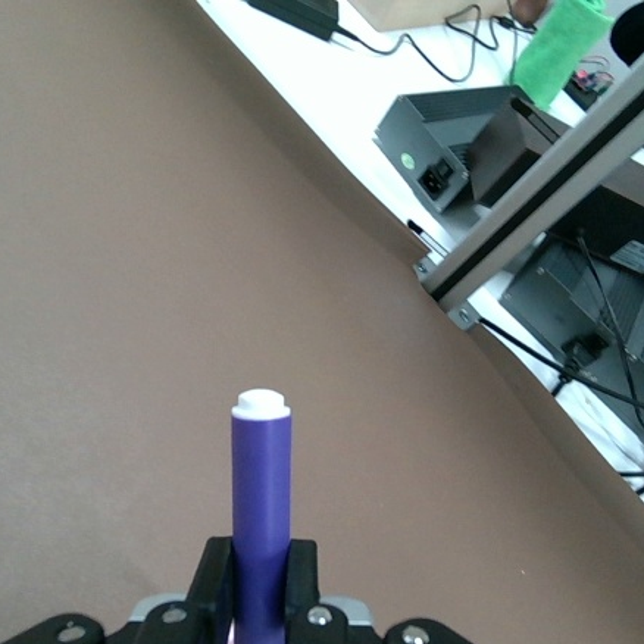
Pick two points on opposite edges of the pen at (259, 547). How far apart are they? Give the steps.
Real size: about 1.5 cm
Endpoints: (233, 547), (288, 547)
Apparent size = 288 - 233 = 55 px
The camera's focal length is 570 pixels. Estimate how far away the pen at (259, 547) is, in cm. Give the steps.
Depth = focal length * real size / apparent size = 570 * 1.5 / 55 = 15.5 cm
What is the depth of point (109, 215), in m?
0.41
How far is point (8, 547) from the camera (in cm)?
28.3
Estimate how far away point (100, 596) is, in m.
0.29
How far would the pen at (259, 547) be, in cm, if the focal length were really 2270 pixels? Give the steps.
Depth = focal length * real size / apparent size = 2270 * 1.5 / 55 = 61.9 cm
